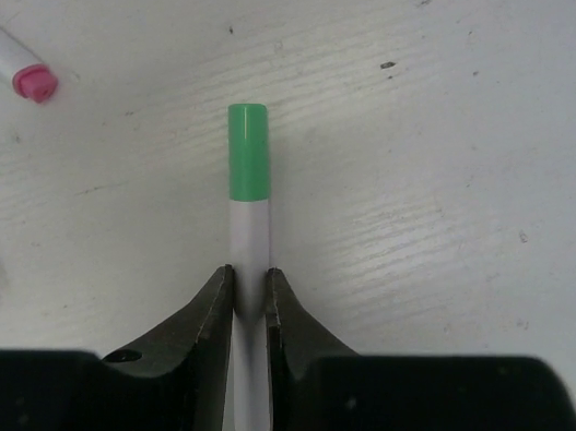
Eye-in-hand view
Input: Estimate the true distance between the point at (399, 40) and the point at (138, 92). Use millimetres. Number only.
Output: 86
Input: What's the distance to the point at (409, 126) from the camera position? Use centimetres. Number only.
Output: 14.2
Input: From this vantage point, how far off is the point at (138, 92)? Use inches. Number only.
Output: 5.5
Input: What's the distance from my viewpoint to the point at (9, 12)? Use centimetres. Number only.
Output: 13.7
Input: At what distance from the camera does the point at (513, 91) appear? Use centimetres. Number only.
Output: 14.0
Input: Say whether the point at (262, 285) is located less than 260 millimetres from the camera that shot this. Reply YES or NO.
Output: YES
